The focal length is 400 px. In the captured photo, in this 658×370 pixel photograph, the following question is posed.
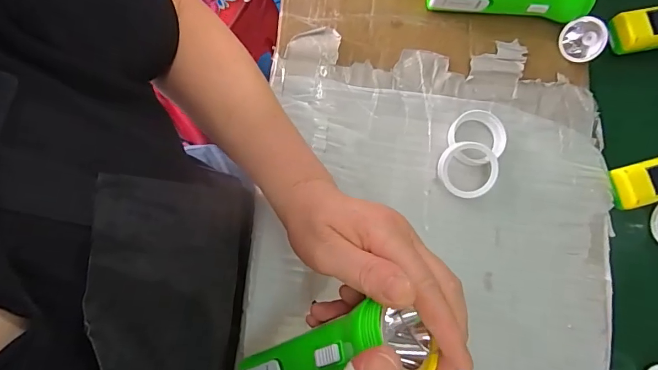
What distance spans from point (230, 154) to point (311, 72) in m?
0.135

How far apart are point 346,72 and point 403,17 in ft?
0.294

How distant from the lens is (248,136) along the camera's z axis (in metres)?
0.298

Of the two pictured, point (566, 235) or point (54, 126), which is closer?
point (54, 126)

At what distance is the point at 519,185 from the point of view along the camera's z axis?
38.9 cm

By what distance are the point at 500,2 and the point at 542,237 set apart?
234mm

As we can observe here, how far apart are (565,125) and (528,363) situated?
0.229m

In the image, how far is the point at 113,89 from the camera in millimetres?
222

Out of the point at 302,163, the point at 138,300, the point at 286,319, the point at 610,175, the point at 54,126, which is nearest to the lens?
the point at 54,126

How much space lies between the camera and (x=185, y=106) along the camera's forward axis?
31.2 centimetres

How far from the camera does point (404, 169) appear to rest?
390mm

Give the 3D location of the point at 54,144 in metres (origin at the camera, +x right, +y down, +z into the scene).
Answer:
(-0.123, -0.018, 0.182)

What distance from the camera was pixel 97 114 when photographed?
208 millimetres

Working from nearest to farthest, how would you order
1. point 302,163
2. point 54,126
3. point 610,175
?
point 54,126 < point 302,163 < point 610,175

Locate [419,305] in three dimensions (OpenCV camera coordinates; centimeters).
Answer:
(4.9, 6.5, 21.6)

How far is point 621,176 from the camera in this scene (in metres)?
0.383

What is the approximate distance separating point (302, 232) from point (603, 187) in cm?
30.7

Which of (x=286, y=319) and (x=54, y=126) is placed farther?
(x=286, y=319)

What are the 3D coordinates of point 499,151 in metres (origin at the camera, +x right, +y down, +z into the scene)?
(0.159, -0.032, 0.378)

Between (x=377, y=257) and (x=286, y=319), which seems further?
(x=286, y=319)

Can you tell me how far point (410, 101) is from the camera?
40.5cm

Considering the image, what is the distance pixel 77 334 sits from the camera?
179mm

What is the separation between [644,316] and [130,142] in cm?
50.0
